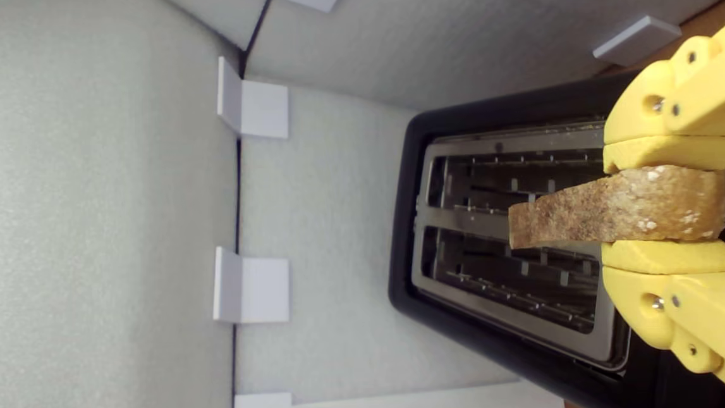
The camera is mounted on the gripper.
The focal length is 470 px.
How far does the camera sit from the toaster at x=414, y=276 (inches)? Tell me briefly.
It's 20.1 inches away.
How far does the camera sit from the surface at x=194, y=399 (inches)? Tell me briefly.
It's 16.1 inches away.
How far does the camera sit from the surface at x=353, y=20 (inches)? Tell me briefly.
It's 20.5 inches away.
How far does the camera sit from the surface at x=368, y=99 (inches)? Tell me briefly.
It's 26.3 inches away.
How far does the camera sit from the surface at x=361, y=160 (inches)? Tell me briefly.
It's 25.0 inches away.
